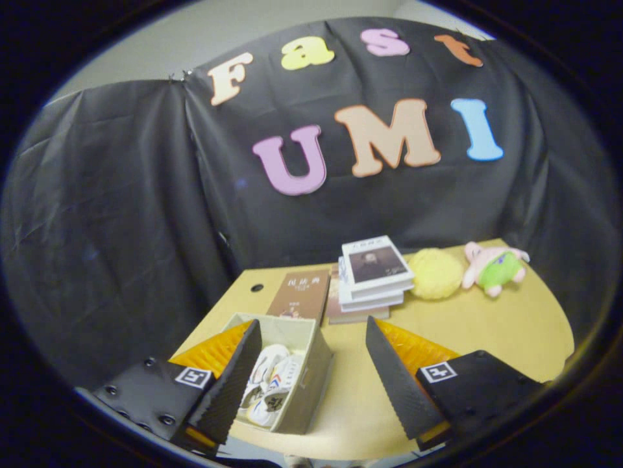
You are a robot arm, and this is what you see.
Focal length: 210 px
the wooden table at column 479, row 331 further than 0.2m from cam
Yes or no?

yes

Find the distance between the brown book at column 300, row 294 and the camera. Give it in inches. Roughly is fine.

The brown book at column 300, row 294 sits about 25in away.

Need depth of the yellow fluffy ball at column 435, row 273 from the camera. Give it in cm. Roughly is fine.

48cm from the camera.

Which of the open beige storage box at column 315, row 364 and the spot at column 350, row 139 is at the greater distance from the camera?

The spot at column 350, row 139 is more distant.

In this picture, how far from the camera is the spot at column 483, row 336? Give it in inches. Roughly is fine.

Approximately 12in.

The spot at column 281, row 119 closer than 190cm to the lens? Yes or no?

yes

